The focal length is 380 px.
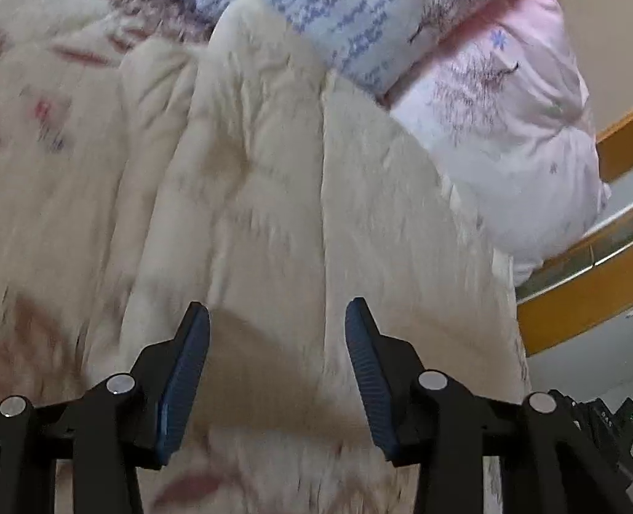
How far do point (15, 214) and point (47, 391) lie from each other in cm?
7.3

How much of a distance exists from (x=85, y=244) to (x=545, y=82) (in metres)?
0.50

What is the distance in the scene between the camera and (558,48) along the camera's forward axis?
34.1 centimetres

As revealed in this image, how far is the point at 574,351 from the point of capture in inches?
65.42

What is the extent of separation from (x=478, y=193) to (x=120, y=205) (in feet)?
1.38

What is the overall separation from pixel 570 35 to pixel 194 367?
2.109ft

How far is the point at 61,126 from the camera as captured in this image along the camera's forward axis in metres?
0.15

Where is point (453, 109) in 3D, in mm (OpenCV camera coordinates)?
(157, -161, 384)

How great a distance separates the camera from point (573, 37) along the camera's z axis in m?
0.41

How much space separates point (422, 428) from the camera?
0.237ft

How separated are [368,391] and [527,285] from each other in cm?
190.2

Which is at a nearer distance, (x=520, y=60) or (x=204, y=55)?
(x=204, y=55)

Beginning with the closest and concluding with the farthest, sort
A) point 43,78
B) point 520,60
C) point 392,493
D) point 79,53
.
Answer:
point 43,78 < point 79,53 < point 392,493 < point 520,60

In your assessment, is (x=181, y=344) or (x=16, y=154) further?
(x=16, y=154)

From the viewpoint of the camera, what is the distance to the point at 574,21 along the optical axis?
15.43 inches

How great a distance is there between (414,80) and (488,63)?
0.10 m

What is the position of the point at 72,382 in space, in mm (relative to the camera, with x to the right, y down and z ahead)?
(-90, 50, 117)

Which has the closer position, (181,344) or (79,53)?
(181,344)

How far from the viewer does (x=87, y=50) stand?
0.18 m

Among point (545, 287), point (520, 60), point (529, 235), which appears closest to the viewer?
point (520, 60)

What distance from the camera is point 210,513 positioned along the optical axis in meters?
0.14

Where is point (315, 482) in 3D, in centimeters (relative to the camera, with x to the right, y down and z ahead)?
(0.2, 12.7, 18.6)

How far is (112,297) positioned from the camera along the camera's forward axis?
14.5 cm
